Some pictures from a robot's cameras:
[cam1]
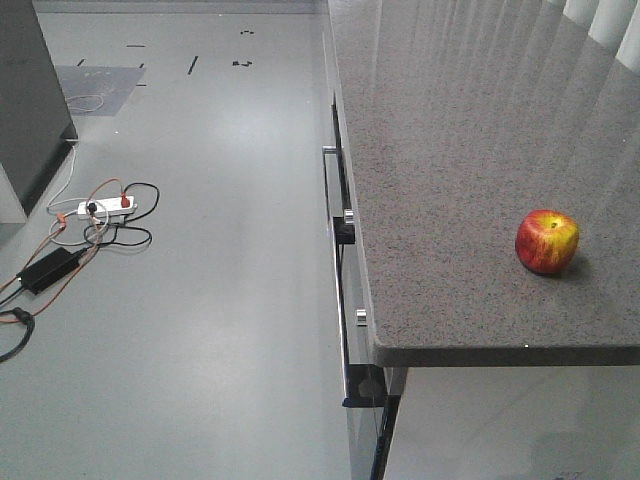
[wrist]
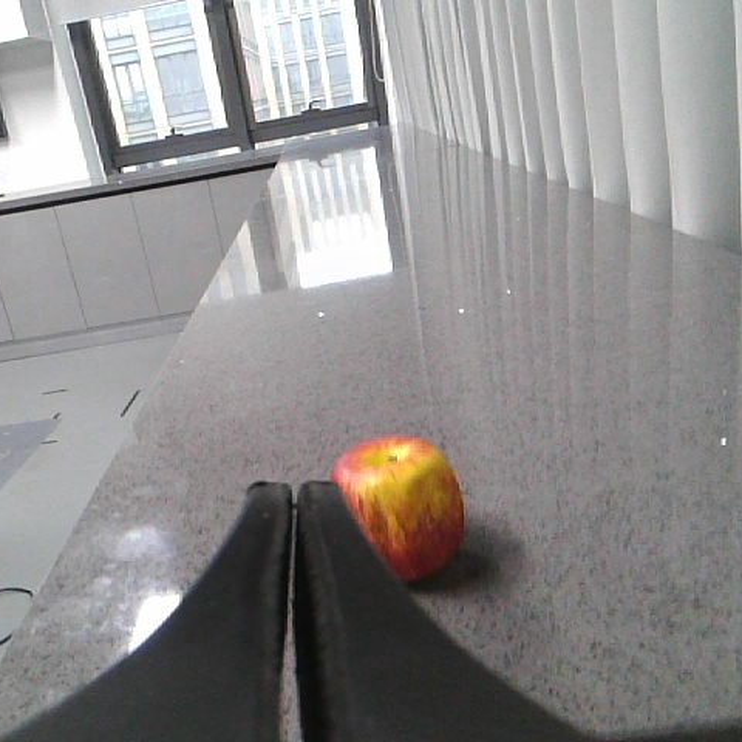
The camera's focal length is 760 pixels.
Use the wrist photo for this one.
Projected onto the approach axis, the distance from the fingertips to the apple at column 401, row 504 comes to 9.1in.
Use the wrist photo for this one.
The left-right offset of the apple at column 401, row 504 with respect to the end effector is 2.2in to the right.
